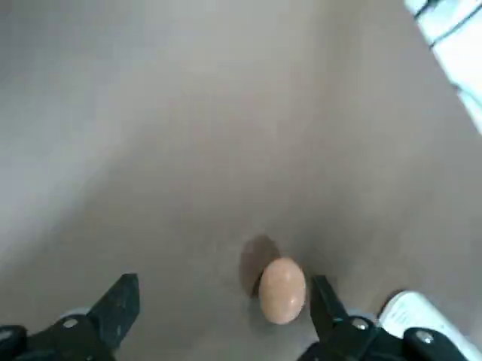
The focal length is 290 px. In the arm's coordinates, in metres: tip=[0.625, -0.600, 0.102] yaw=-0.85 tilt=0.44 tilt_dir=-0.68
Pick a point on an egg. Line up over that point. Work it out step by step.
Egg: pixel (283, 283)
Going straight down, the gripper lands at: (185, 239)
Error right in the picture ≈ 0.075 m
Error up in the picture ≈ -0.039 m
Picture right, in the arm's axes = (cos(yaw), sin(yaw)) = (cos(-0.85), sin(-0.85)) = (0.660, -0.751)
Picture up, in the arm's axes = (-sin(yaw), cos(yaw)) = (0.751, 0.660)
Move = error right · picture right + error up · picture up = 0.075 · (0.660, -0.751) + (-0.039) · (0.751, 0.660) = (0.020, -0.082) m
Target = tip + move = (0.625, -0.600) + (0.020, -0.082) = (0.645, -0.682) m
Length of the move = √(0.020² + (-0.082)²) = 0.084 m
Lined up before moving (within 0.02 m)? 0.084 ≥ 0.02, so no
